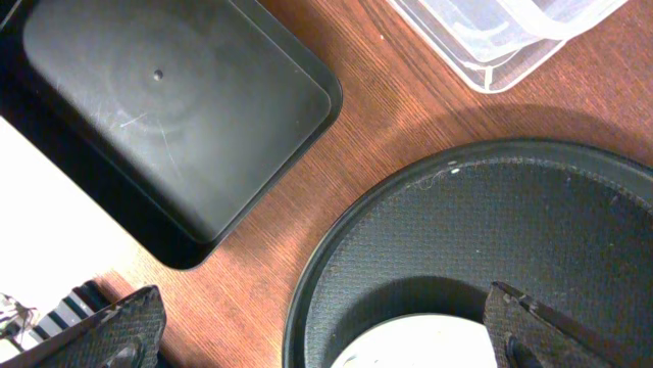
Query: How far must the fingertips go to be at the black tray at (198, 98), in centimeters? No need to be exact. Digits only.
Result: 23
